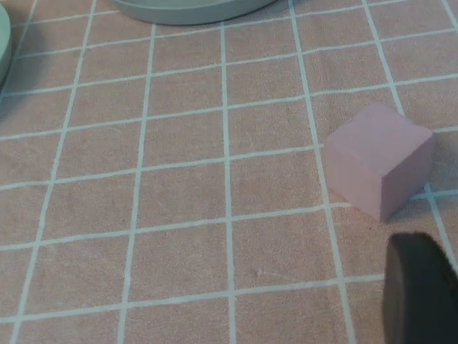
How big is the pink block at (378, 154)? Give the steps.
Real size ~ 5.5 cm
Edges: (351, 203), (401, 116)
Size in the image = sqrt((401 - 351)**2 + (203 - 116)**2) = 100 px
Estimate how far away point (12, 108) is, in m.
0.437
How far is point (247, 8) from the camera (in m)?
0.468
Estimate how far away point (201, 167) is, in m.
0.369
